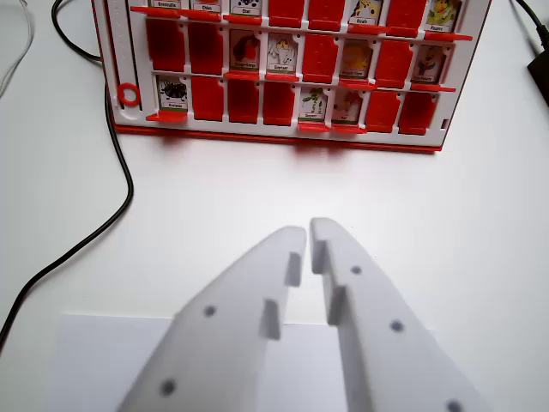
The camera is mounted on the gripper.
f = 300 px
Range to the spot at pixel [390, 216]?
Depth: 26.4 cm.

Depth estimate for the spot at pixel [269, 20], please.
23.2 cm.

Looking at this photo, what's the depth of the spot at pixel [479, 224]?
Around 26.6 cm.

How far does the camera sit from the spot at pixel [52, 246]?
About 23.6 cm from the camera.

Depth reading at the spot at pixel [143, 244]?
I'd estimate 24.2 cm.

